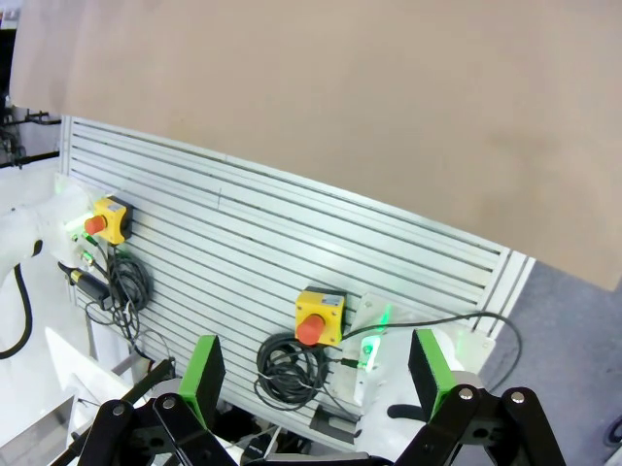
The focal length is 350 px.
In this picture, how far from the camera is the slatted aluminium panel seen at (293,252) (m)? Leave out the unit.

0.599

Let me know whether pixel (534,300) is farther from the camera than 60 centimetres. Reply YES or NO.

YES

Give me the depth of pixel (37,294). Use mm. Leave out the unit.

903

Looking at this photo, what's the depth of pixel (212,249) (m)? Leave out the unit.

0.658

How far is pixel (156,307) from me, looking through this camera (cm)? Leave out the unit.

76.6

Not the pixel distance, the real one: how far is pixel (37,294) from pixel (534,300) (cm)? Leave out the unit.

180.6

